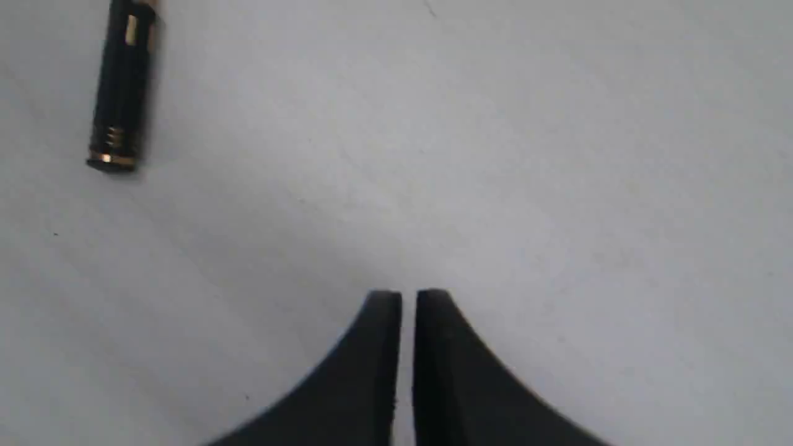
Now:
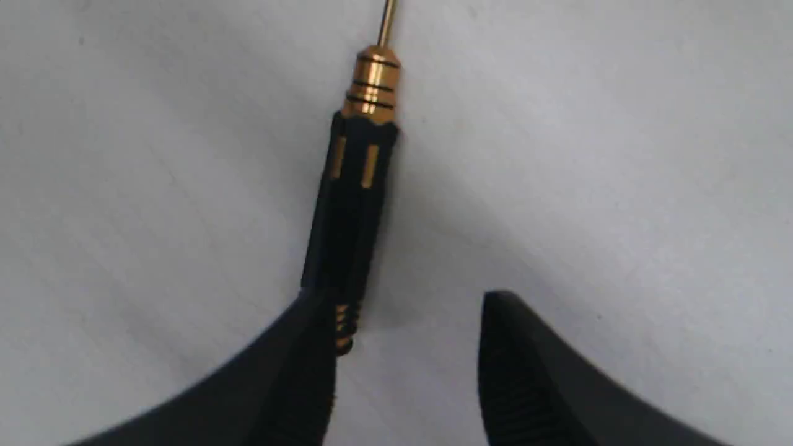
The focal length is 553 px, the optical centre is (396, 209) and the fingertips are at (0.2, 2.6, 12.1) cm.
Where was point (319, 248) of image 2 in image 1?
[108, 84]
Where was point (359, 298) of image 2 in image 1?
[134, 129]
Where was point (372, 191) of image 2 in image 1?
[135, 47]
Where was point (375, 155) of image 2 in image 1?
[135, 22]
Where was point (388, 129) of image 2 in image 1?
[145, 8]
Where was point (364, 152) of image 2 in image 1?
[127, 18]
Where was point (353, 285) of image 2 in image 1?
[129, 113]
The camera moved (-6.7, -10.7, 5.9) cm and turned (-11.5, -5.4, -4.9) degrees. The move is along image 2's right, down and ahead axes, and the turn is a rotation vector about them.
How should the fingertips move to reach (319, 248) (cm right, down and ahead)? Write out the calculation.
Match in image 1: (108, 84)
Lens distortion: small
Without the rotation = (108, 84) rotated by (11.5, 5.4, 4.9) degrees = (170, -55)
Shift in y = -55 - 248 = -303 px
Pixels from centre = -55 - 209 = -264 px
Depth = (focal length × move down - pixels from centre × move ahead) / shift = (553 × (-10.7) - (-264) × 5.9) / (-303) = (-5917.1 - (-1557.6)) / (-303) = -4359.5 / (-303) = 14.4 cm
Right of the camera = (x - centre x) × depth / focal length = (319 - 396) × 14.4 / 553 = -2.0 cm
Down from the camera = (y - centre y) × depth / focal length = (248 - 209) × 14.4 / 553 = 1.0 cm
From the fingertips = (right, down, depth) - fingertips = (-2.0, 1.0, 14.4) - (0.2, 2.6, 12.1) = (-2.2, -1.6, 2.3) cm
Would the fingertips close on that exact spot? no
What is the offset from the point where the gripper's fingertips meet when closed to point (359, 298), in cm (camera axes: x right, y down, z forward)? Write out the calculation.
Match in image 1: (134, 129)
Lens distortion: small
Without the rotation = (134, 129) rotated by (11.5, 5.4, 4.9) degrees = (196, -4)
Shift in y = -4 - 298 = -302 px
Pixels from centre = -4 - 209 = -213 px
Depth = (focal length × move down - pixels from centre × move ahead) / shift = (553 × (-10.7) - (-213) × 5.9) / (-302) = (-5917.1 - (-1256.7)) / (-302) = -4660.4 / (-302) = 15.4 cm
Right of the camera = (x - centre x) × depth / focal length = (359 - 396) × 15.4 / 553 = -1.0 cm
Down from the camera = (y - centre y) × depth / focal length = (298 - 209) × 15.4 / 553 = 2.5 cm
From the fingertips = (right, down, depth) - fingertips = (-1.0, 2.5, 15.4) - (0.2, 2.6, 12.1) = (-1.2, -0.1, 3.3) cm
Would the fingertips close on that exact spot? no
